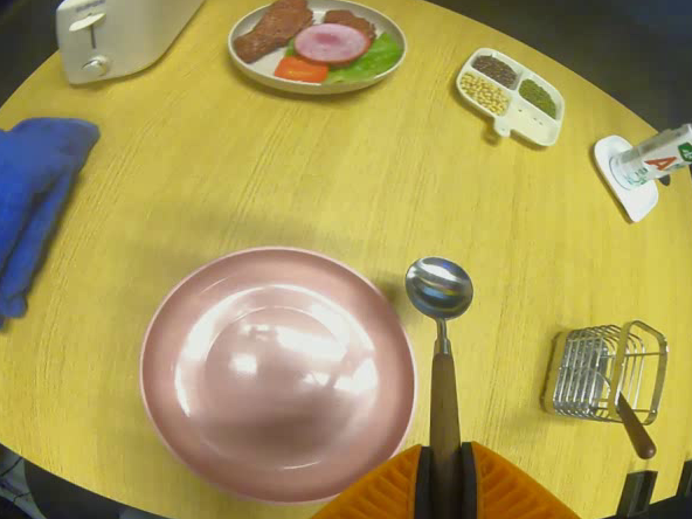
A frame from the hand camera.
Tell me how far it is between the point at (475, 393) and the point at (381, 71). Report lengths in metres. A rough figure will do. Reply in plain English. The distance separating the point at (475, 393) and the point at (381, 71) is roughly 0.40 metres.
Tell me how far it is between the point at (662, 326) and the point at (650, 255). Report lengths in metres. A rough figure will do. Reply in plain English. The distance separating the point at (662, 326) and the point at (650, 255) is roughly 0.13 metres.
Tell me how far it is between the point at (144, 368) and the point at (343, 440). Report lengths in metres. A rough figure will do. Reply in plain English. The distance separating the point at (144, 368) and the point at (343, 440) is roughly 0.16 metres.
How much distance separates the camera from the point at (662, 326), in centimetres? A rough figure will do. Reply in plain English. The camera sees the point at (662, 326) at a depth of 41 centimetres.
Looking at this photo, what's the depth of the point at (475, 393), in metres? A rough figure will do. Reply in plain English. The z-distance from the camera to the point at (475, 393) is 0.31 metres.
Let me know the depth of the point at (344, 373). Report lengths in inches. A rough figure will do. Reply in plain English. From the viewpoint of this photo, the point at (344, 373) is 11 inches away.
